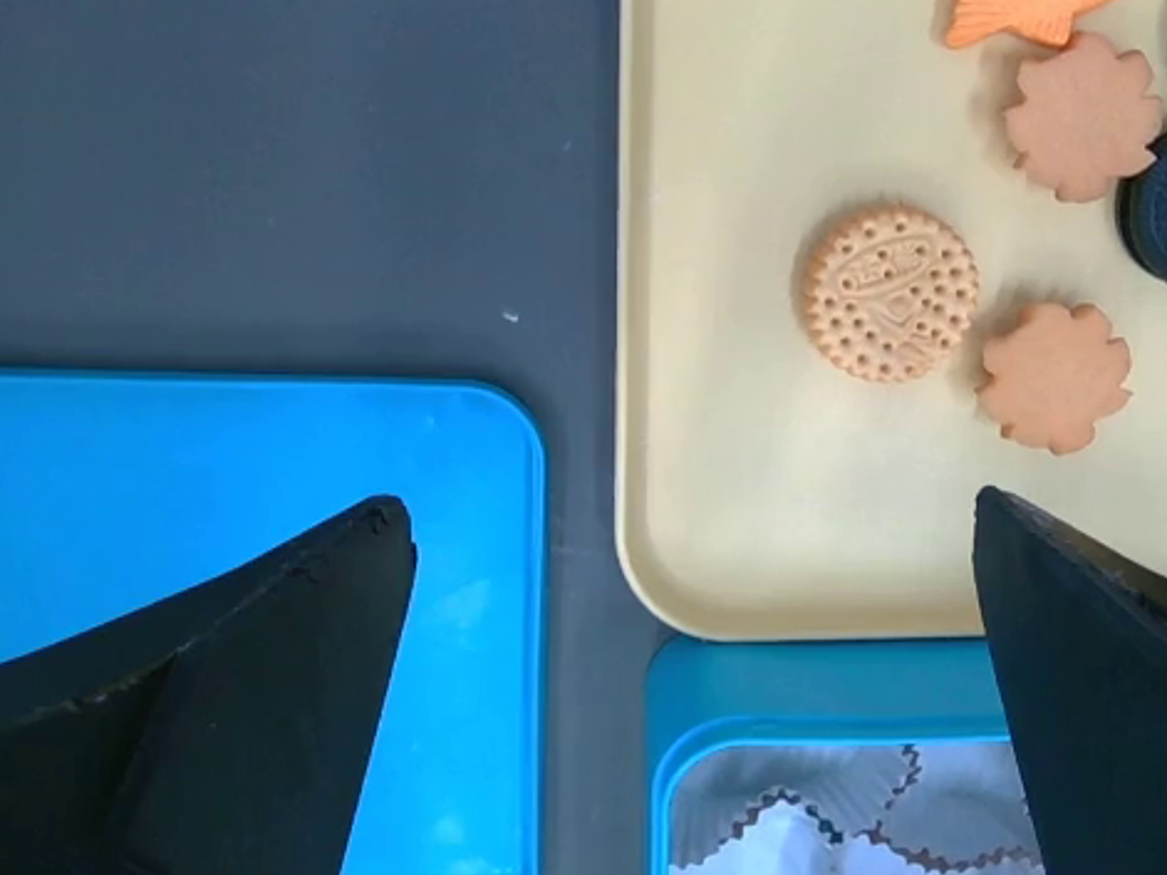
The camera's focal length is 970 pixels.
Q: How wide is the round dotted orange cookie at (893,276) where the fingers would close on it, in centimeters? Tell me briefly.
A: Looks like 5 centimeters.
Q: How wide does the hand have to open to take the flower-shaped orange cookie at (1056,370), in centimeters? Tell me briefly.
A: I'd put it at 4 centimeters.
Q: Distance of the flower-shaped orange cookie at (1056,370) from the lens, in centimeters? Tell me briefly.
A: 27 centimeters.
